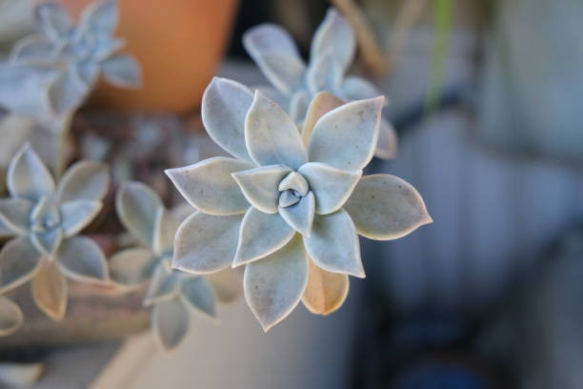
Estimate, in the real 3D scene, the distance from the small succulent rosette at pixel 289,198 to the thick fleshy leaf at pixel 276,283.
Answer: Estimated: 0.027 metres.
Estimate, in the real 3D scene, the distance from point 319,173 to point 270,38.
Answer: Estimated: 0.107 metres.
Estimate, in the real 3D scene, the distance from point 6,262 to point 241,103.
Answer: Estimated: 0.106 metres.
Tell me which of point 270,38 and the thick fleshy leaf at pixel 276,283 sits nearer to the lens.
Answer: That's the thick fleshy leaf at pixel 276,283.
